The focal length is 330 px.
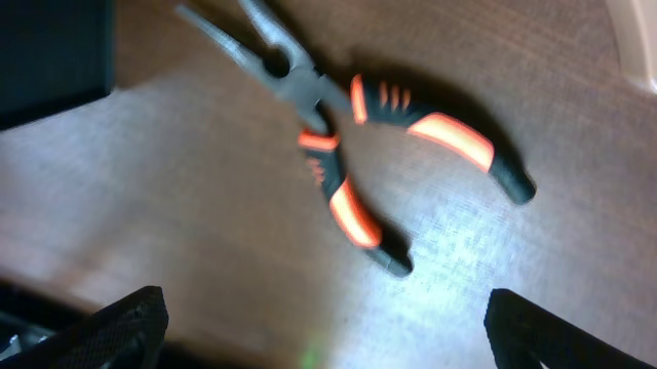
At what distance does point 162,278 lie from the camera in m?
0.230

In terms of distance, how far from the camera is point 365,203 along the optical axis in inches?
6.84

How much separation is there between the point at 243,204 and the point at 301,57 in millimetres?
90

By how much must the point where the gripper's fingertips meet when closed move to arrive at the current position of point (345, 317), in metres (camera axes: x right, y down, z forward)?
(0.013, 0.053, 0.122)

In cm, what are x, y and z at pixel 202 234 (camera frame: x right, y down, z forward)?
(-7.5, 3.1, 20.4)

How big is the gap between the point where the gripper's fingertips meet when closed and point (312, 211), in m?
0.090

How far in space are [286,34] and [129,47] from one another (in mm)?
81

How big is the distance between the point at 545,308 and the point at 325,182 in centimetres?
14.6

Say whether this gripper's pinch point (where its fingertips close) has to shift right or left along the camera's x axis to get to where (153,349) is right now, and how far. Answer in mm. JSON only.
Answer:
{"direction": "left", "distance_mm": 46}

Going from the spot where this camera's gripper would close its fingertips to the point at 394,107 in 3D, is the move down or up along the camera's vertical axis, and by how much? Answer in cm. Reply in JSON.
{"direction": "up", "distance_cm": 6.5}

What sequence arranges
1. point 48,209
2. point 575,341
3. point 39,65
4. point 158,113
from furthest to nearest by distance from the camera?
point 48,209 → point 158,113 → point 39,65 → point 575,341

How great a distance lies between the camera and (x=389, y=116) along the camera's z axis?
0.133 metres

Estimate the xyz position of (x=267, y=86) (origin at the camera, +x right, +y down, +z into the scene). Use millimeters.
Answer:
(-25, -41, 141)

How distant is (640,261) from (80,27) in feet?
0.915

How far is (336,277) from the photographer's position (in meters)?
0.202

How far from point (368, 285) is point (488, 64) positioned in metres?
0.135

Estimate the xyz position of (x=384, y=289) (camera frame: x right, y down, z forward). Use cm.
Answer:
(3.5, 6.4, 20.0)

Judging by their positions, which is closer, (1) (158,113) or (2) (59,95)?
(2) (59,95)

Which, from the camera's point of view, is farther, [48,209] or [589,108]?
[48,209]

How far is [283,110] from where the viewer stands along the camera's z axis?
0.517 ft

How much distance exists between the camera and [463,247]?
0.578 ft

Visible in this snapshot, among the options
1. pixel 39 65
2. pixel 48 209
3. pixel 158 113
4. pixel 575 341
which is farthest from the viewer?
pixel 48 209

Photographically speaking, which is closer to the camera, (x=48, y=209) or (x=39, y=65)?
(x=39, y=65)

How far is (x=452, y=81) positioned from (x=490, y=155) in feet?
0.113

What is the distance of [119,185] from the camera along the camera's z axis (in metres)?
0.197

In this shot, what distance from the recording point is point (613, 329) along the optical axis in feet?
0.608

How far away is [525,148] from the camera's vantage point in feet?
0.481
